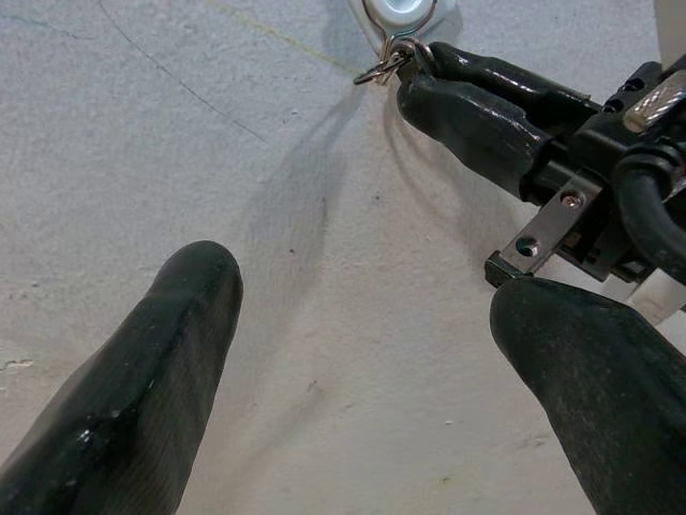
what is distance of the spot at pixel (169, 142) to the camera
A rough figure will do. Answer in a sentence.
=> I'd say 19cm.
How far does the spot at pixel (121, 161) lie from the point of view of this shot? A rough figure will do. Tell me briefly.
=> Depth: 19cm.
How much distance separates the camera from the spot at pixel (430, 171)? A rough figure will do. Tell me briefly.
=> 22cm.
